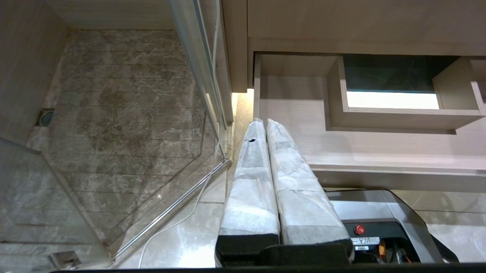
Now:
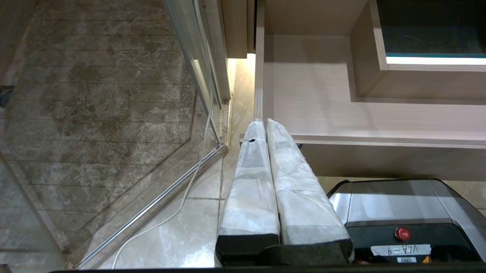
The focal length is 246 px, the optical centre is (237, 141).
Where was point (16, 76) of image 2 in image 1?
[54, 100]
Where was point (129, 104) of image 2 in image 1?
[150, 124]
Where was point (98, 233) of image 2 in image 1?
[130, 230]
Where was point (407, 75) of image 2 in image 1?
[365, 114]
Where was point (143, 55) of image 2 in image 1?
[160, 83]
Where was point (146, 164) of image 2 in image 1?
[166, 175]
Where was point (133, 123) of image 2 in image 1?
[154, 141]
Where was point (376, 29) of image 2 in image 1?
[341, 80]
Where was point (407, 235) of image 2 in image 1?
[362, 230]
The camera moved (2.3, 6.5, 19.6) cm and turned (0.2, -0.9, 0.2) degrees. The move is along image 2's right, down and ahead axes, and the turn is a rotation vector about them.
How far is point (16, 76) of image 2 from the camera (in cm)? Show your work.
Match in image 1: (54, 100)
Lens distortion: small
With the camera's turn undone = (54, 100) rotated by (-0.2, 0.9, -0.2) degrees = (60, 102)
Disparity in x = 60 - 16 = 44 px
Pixels from centre = 60 - 237 = -177 px
Depth = (focal length * move right - pixels from centre * move ahead) / disparity = (246 * 2.3 - (-177) * 19.6) / 44 = (565.8 - (-3469.2)) / 44 = 4035 / 44 = 91.7 cm
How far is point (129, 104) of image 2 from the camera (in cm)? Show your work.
Match in image 1: (150, 124)
Lens distortion: small
With the camera's turn undone = (150, 124) rotated by (-0.2, 0.9, -0.2) degrees = (154, 125)
Disparity in x = 154 - 129 = 25 px
Pixels from centre = 154 - 237 = -83 px
Depth = (focal length * move right - pixels from centre * move ahead) / disparity = (246 * 2.3 - (-83) * 19.6) / 25 = (565.8 - (-1626.8)) / 25 = 2192.6 / 25 = 87.7 cm
